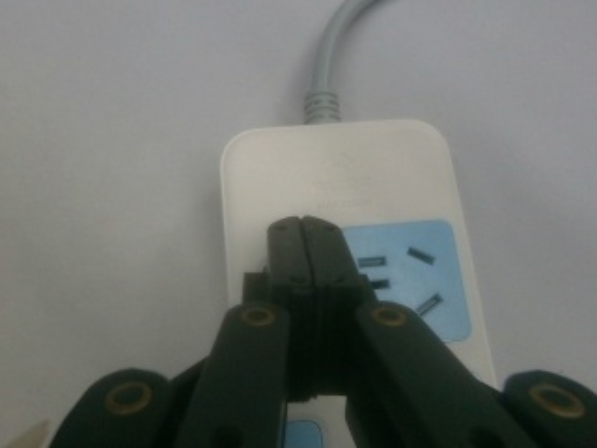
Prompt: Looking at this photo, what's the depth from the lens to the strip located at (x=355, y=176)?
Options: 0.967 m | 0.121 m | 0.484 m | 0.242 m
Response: 0.121 m

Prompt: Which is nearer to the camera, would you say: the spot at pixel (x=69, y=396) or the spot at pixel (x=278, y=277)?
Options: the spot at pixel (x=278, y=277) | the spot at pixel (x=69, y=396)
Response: the spot at pixel (x=278, y=277)

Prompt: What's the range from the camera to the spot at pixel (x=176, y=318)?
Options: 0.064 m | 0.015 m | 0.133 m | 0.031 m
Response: 0.133 m

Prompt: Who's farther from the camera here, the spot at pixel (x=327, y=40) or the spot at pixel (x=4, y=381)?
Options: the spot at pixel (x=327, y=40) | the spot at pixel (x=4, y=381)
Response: the spot at pixel (x=327, y=40)

